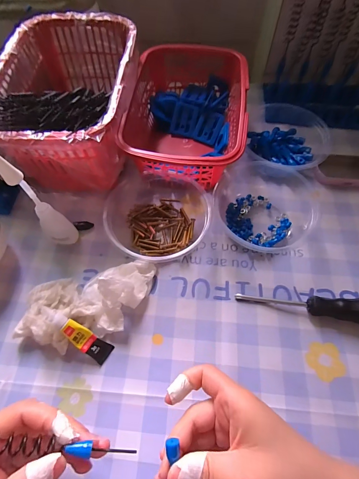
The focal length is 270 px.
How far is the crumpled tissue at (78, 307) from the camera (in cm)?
27.4
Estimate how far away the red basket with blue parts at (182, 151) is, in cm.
37.2
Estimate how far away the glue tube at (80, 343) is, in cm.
26.4
